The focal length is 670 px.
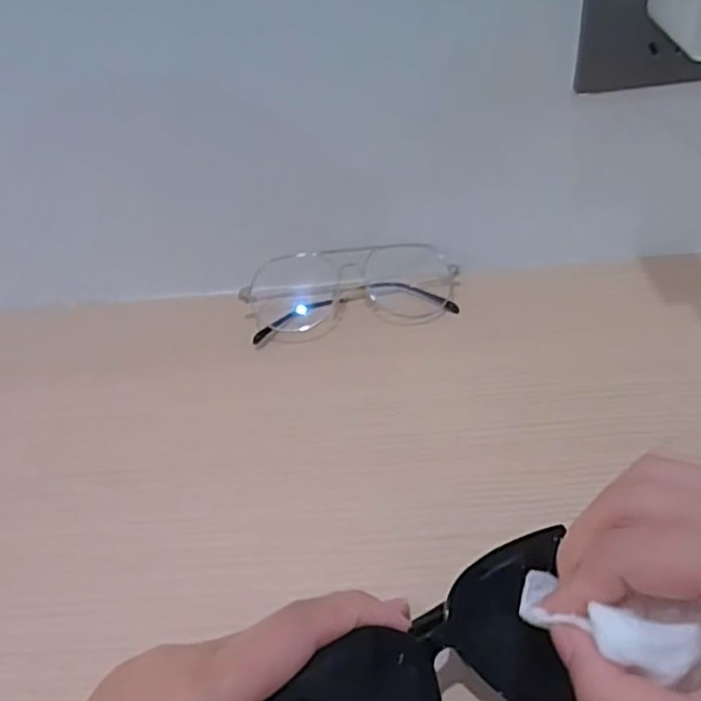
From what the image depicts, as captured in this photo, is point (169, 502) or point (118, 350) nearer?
point (169, 502)

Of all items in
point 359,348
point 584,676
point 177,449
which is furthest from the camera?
point 359,348

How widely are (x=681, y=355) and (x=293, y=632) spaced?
25.6 centimetres

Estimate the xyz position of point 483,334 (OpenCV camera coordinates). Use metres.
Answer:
(0.077, -0.009, 0.386)

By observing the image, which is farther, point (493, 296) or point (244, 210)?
point (244, 210)

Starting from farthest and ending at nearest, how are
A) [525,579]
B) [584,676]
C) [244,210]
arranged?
[244,210] > [525,579] > [584,676]

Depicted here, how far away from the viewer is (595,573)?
216 millimetres

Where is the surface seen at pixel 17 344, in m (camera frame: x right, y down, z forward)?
(-0.203, -0.004, 0.407)

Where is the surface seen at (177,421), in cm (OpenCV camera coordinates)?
(-9.4, 3.9, 36.2)

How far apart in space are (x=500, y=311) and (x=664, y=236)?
0.121 metres

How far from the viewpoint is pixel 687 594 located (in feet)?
0.641

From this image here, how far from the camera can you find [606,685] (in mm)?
204

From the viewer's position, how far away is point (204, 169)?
99.3 centimetres

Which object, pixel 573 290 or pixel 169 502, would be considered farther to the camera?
pixel 573 290

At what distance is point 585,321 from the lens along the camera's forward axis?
0.382 metres

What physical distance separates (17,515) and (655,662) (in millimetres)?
282

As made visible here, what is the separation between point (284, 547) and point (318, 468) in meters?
0.045

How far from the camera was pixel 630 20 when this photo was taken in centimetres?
32.5

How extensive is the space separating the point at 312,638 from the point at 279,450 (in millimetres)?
137

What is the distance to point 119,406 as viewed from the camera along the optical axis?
371mm

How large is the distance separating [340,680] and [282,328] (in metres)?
0.216

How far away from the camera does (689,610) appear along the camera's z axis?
21.4cm

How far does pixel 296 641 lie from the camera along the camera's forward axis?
0.213 meters
